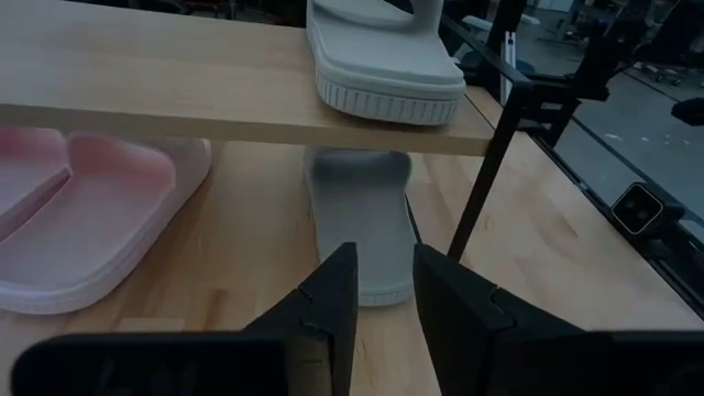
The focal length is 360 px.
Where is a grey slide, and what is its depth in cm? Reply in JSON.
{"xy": [355, 177], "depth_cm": 38.0}
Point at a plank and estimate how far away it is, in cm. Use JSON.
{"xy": [113, 70], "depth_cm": 19.9}
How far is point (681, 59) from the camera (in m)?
4.52
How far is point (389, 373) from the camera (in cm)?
23.7
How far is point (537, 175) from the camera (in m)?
0.47
